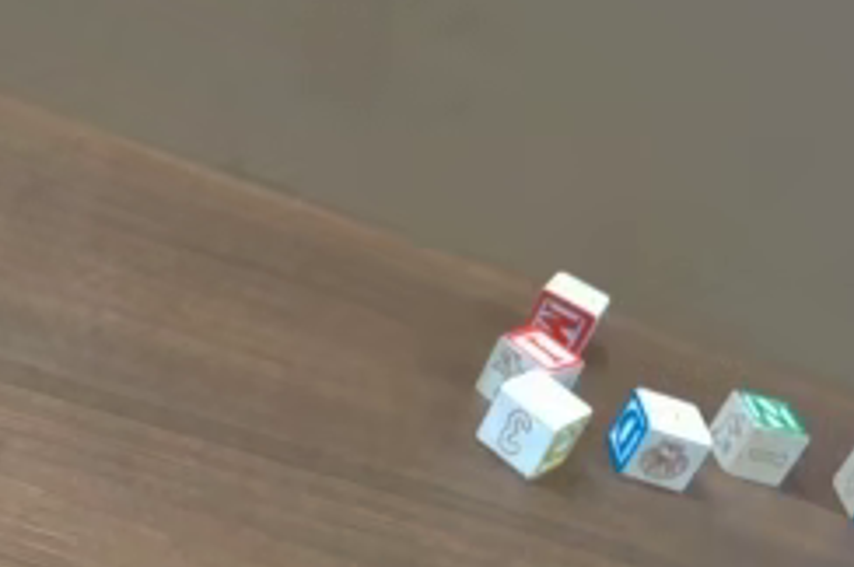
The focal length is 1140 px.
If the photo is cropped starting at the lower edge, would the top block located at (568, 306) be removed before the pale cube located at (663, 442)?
no
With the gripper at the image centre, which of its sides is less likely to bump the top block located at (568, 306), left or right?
left
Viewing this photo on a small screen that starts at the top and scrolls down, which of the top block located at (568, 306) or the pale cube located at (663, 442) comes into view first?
the top block
